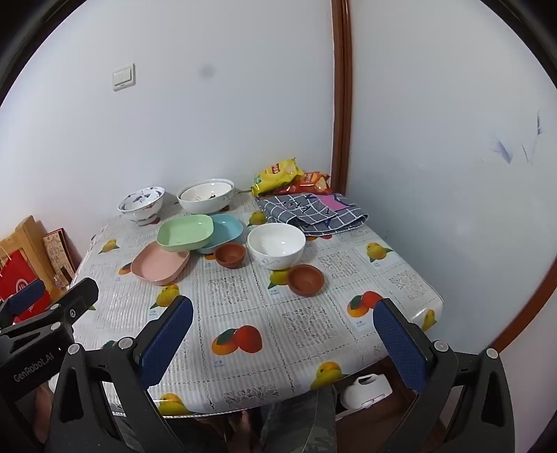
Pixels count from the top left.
(1) please estimate depth for point <423, 207>
(Unit: cm) Just the number.
Solution: 51.1
(2) In this picture, how far from the camera is point <390, 139> (cm)? Just the number.
Solution: 56.9
(3) whether point <294, 184> is farther from the viewer than point <298, 266>
Yes or no?
Solution: Yes.
